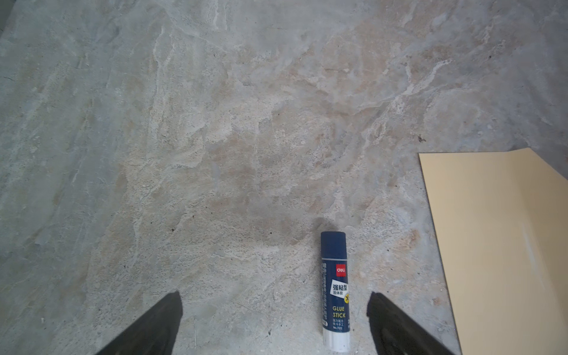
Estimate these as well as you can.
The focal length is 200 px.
**Please estimate how far the glue stick seen at (334, 292) lies ahead of the gripper tips along its pointing axis. Measure in mm.**
~62mm

**Please estimate how far the envelope seen at (507, 245) lies ahead of the gripper tips along its pointing axis. Measure in mm.**
~103mm

**Is the arm lined up on the glue stick seen at (334, 292), give or take 40mm? Answer yes or no.**
No

**do i go right to grab the envelope seen at (507, 245)? Answer yes or no.**
Yes

